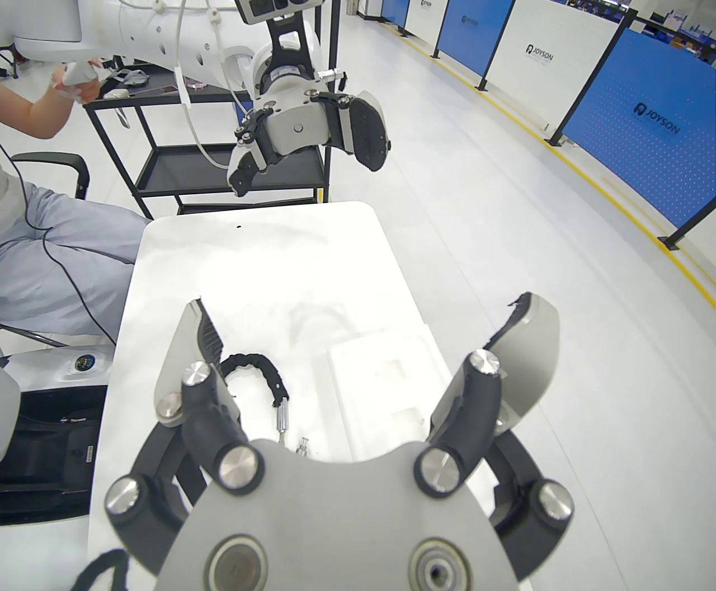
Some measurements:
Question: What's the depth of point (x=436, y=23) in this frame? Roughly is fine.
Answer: about 131 in

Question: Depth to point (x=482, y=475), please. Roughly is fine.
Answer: about 15 in

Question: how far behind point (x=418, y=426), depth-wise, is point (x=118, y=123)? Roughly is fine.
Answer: about 61 in

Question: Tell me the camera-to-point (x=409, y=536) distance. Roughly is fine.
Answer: about 2 in

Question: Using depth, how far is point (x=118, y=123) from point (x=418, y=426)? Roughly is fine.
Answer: about 114 in

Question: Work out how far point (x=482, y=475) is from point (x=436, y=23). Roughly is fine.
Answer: about 192 in

